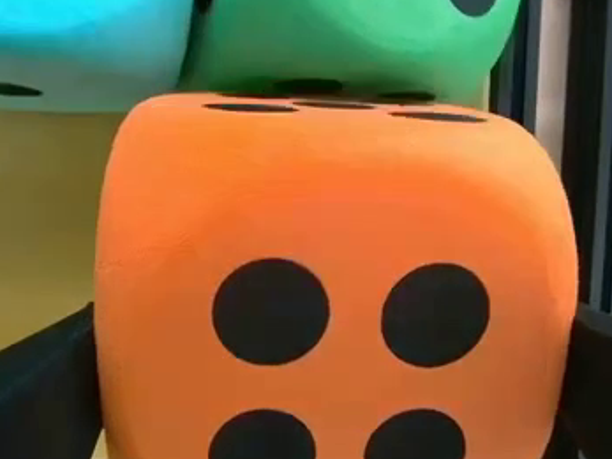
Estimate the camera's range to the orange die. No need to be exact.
9 centimetres
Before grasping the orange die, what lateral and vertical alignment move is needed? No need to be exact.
0 centimetres to the left, 1 centimetre up
